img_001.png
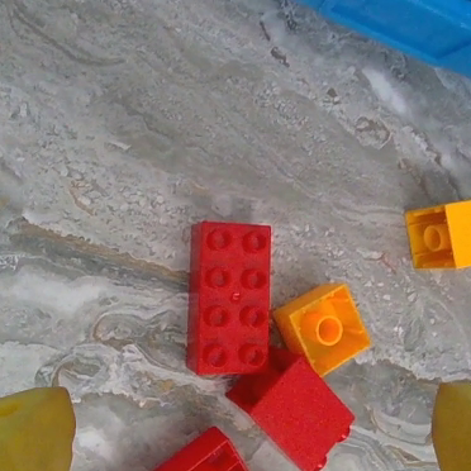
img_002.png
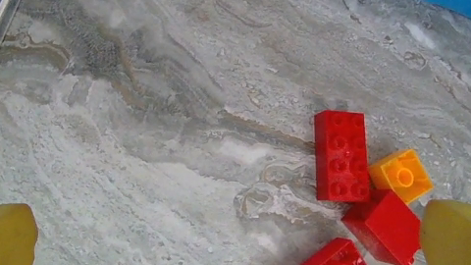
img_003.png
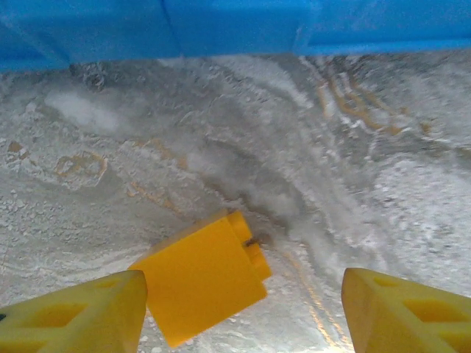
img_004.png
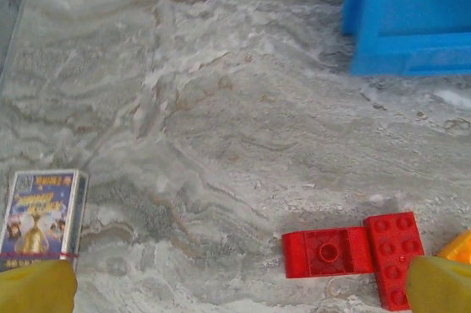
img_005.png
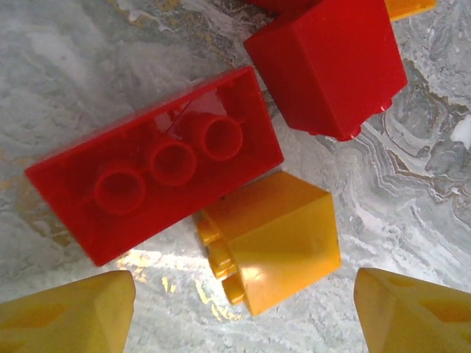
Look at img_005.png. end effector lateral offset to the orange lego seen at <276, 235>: right by 10 millimetres
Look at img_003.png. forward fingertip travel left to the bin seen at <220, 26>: 28 millimetres
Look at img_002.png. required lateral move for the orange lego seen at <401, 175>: right
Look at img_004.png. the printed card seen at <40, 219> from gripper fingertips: 240 millimetres
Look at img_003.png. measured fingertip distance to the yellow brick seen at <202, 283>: 15 millimetres
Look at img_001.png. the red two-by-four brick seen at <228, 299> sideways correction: left by 9 millimetres
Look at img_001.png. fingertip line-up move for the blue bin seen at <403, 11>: right by 68 millimetres, then up by 63 millimetres
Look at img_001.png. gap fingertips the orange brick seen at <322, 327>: 140 millimetres
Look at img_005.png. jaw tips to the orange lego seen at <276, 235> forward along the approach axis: 6 millimetres
